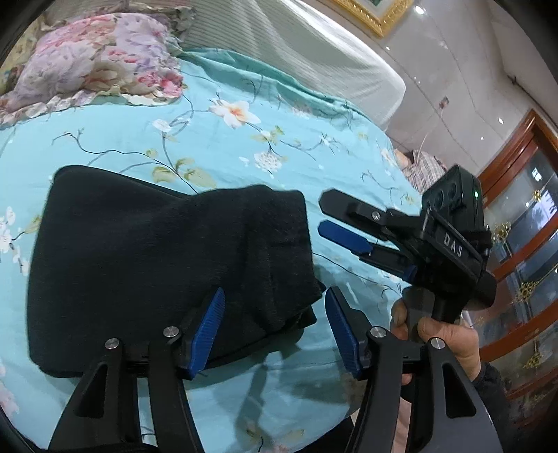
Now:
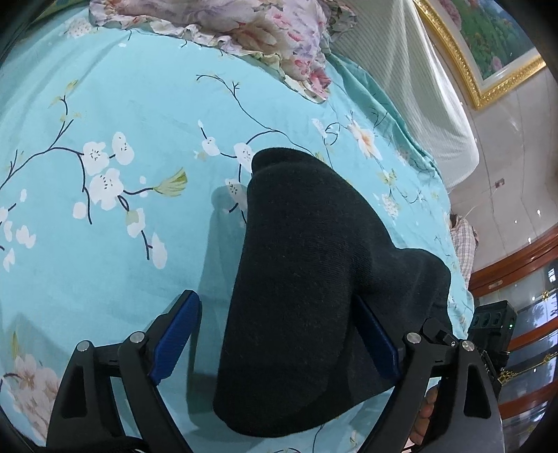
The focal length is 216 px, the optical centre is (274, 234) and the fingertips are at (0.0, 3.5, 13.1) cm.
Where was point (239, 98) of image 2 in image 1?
[81, 141]
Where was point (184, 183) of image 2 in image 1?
[38, 221]
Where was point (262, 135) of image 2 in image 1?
[95, 160]
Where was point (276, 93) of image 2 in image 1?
[115, 118]
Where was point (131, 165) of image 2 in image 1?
[14, 223]
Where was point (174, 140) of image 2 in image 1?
[34, 197]
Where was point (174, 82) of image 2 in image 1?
[37, 155]
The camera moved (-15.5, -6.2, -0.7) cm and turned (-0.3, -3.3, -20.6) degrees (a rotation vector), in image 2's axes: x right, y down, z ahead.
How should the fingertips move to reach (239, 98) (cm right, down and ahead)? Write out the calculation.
In image 1: (81, 141)
Lens distortion: too large to triangulate
Depth ≈ 20.3 cm
Right of the camera ≈ -3.9 cm
Down from the camera ≈ -15.1 cm
Offset = (right, down, depth) - fingertips = (-3.9, -15.1, 20.3) - (0.0, 3.5, 13.1) = (-3.9, -18.6, 7.2) cm
Between the fingers? no
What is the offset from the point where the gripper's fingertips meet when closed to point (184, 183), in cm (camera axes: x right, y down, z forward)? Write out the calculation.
In image 1: (38, 221)
Lens distortion: too large to triangulate
Depth ≈ 13.6 cm
Right of the camera ≈ -6.2 cm
Down from the camera ≈ -3.5 cm
Offset = (right, down, depth) - fingertips = (-6.2, -3.5, 13.6) - (0.0, 3.5, 13.1) = (-6.2, -7.0, 0.5) cm
Between the fingers? no
